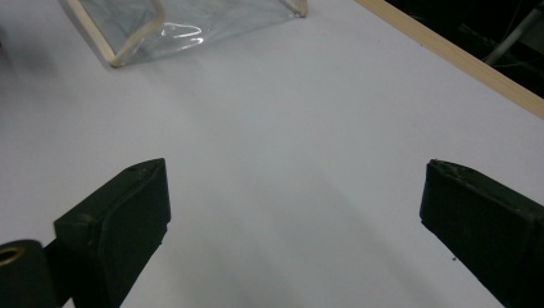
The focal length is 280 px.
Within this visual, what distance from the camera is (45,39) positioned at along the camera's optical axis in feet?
0.904

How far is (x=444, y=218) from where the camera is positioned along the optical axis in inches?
3.19

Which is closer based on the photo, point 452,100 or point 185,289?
point 185,289

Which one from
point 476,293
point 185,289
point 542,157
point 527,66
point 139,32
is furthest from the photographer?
point 527,66

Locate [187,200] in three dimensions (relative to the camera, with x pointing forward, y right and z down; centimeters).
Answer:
(19.9, -6.0, 3.4)

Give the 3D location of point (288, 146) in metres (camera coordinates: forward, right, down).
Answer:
(0.239, 0.014, -0.006)

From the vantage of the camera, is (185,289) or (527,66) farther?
(527,66)

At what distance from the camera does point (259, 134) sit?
0.798 feet

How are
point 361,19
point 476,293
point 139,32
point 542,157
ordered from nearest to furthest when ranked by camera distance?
point 476,293 < point 139,32 < point 542,157 < point 361,19

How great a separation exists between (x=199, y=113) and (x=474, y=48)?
1.813 metres

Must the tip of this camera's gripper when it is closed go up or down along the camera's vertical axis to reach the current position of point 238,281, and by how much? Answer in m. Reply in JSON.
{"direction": "down", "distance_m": 0.073}

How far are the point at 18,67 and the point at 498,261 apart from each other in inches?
13.84

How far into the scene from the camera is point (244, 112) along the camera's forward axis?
25.6 centimetres

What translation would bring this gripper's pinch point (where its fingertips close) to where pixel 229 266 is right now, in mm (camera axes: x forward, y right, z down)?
(66, -36, 66)

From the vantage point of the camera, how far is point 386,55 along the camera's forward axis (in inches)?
13.41

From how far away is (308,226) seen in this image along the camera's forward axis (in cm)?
20.1

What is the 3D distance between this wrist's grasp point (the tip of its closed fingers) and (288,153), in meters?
0.124

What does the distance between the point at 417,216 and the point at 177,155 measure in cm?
19.4

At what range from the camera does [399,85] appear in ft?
1.020

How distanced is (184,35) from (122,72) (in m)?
0.084

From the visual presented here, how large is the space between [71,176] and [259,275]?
0.150 m

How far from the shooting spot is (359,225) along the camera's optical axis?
0.207 meters

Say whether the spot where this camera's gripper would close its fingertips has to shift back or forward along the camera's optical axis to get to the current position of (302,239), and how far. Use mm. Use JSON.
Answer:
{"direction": "forward", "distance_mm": 83}

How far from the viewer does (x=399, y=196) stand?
0.742 ft

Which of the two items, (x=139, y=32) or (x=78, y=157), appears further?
(x=139, y=32)

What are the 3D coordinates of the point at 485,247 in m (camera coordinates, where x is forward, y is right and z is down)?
(0.069, 0.054, 0.023)

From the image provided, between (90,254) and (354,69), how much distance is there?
31.2 centimetres
